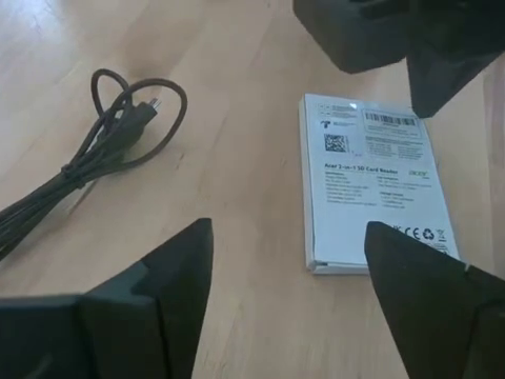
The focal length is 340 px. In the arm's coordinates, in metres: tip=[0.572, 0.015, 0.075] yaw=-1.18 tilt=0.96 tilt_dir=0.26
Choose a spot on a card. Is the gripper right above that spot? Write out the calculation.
Card: at (372, 180)
Going straight down, the gripper lands at: (256, 306)
Error right in the image: about 0.066 m
Error up in the image: about 0.070 m
Image right, in the arm's axes = (cos(yaw), sin(yaw)) = (cos(-1.18), sin(-1.18)) = (0.381, -0.925)
Image up, in the arm's axes = (-sin(yaw), cos(yaw)) = (0.925, 0.381)
Move = error right * image right + error up * image up = 0.066 * (0.381, -0.925) + 0.070 * (0.925, 0.381) = (0.090, -0.034) m
Target = tip + move = (0.572, 0.015) + (0.090, -0.034) = (0.662, -0.019) m
Length of the move = sqrt(0.090^2 + (-0.034)^2) = 0.096 m
Lined up (within 0.02 m)? 0.096 >= 0.02, so no
